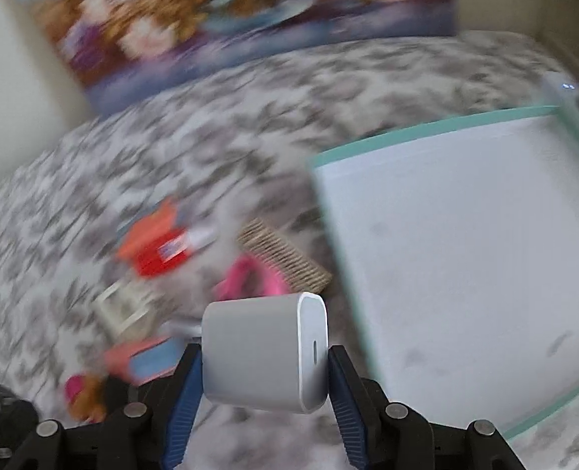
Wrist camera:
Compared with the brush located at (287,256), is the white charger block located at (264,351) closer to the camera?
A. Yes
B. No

A.

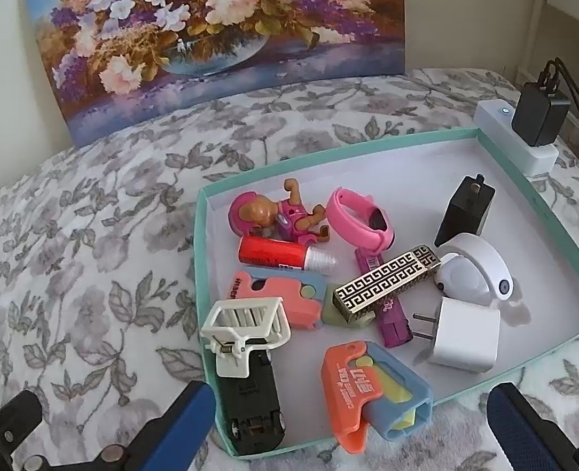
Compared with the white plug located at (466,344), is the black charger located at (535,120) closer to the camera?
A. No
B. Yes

A.

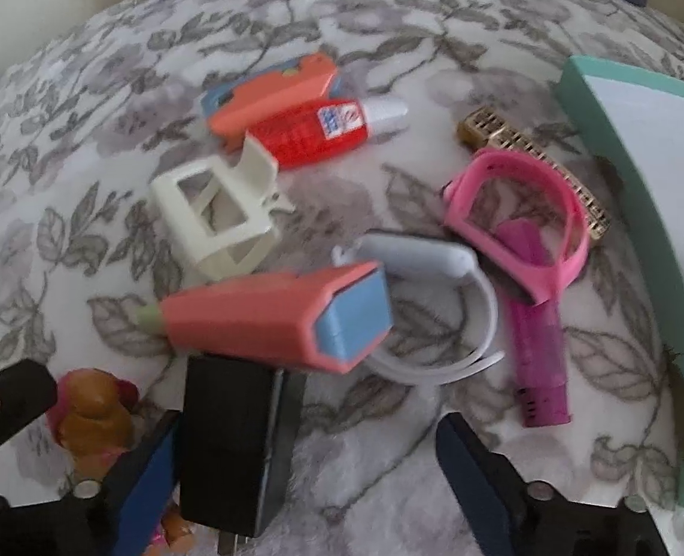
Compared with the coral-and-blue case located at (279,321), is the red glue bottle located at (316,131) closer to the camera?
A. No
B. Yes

A.

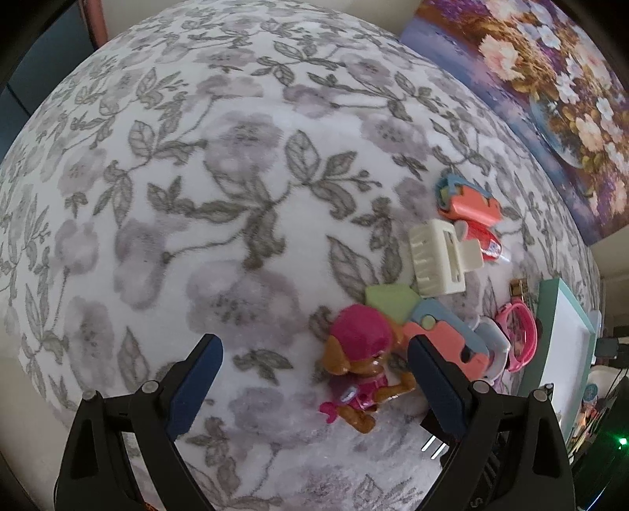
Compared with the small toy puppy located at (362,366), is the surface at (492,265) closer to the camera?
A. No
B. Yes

A.

